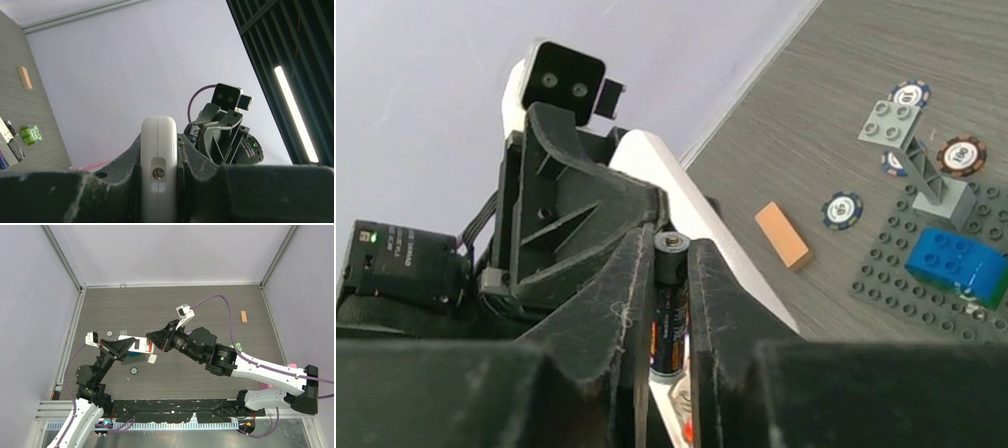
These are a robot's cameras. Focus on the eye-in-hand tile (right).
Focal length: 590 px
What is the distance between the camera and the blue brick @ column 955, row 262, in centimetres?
41.0 centimetres
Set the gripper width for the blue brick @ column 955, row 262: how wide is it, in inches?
1.6 inches
